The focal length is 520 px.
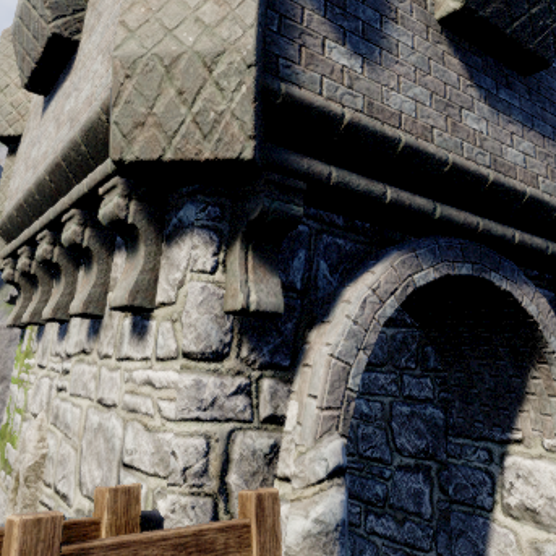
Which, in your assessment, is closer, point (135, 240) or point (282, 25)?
point (282, 25)

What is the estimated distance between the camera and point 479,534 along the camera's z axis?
5.72 metres

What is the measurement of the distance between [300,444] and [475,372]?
312cm

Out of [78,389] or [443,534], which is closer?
[78,389]

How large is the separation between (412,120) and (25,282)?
524 centimetres

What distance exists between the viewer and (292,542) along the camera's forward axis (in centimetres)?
313

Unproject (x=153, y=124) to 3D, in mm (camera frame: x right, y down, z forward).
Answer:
(-735, -907, 2913)

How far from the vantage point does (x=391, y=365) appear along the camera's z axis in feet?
22.8

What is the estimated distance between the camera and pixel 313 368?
339 cm

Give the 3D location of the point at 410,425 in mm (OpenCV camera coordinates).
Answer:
(1575, 1716, 6606)

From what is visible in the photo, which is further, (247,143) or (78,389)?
(78,389)

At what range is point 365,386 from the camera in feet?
23.8

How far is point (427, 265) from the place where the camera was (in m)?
4.05

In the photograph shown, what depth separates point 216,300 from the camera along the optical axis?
10.6 feet

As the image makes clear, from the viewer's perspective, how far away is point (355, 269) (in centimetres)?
393

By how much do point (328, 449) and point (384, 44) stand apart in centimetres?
284

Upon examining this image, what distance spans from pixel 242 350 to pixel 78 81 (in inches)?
113

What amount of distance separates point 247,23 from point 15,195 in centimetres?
468

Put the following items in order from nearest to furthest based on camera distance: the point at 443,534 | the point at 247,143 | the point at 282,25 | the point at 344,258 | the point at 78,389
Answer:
the point at 247,143 → the point at 282,25 → the point at 344,258 → the point at 78,389 → the point at 443,534

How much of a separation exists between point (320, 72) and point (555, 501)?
14.5ft

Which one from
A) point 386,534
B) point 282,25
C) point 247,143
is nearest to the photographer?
point 247,143

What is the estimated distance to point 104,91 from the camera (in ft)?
11.5

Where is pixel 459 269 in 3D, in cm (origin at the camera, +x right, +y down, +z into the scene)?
(146, -9, 428)
